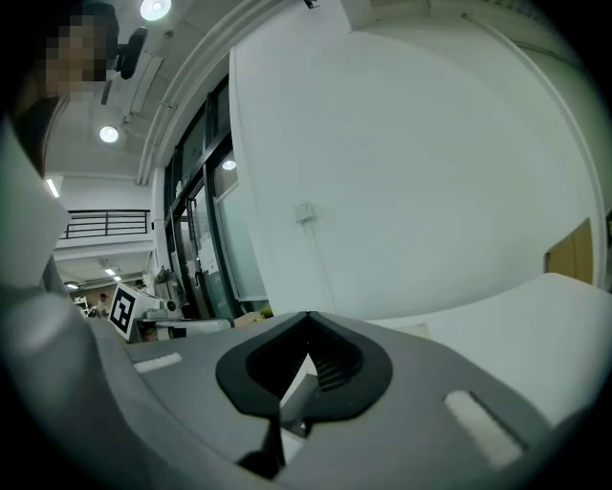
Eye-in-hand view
**Camera-to-spot at (426, 155) range?
(A) 65 cm (B) 42 cm**
(B) 42 cm

**Give the depth of the spot at (205, 230) relative to the camera.
(A) 307 cm (B) 538 cm (C) 175 cm**
(C) 175 cm

**In this picture, how far from the camera is the spot at (185, 291)?
(A) 120 cm (B) 408 cm (C) 221 cm**
(C) 221 cm

**Which would the camera see as farther away: the spot at (321, 307) or the spot at (387, 174)?
(A) the spot at (321, 307) (B) the spot at (387, 174)**
(A) the spot at (321, 307)

**Tell me the distance between the camera and the spot at (334, 298).
(A) 62 cm (B) 30 cm**
(A) 62 cm

